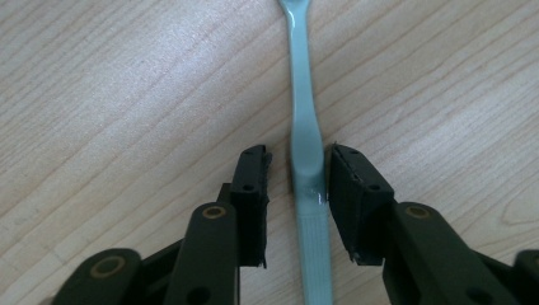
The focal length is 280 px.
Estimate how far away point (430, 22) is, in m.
0.09
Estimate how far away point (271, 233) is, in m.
0.12
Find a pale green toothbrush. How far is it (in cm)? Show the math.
Position in the image: (304, 153)
Edge pixels: (290, 153), (323, 151)
Apparent span = √((323 − 290)² + (153 − 151)²) = 33 px
Physical span ≈ 1.2 cm
Depth = focal length × physical span / apparent span = 280 × 1.2 / 33 = 10.2 cm
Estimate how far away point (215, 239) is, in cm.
6.1
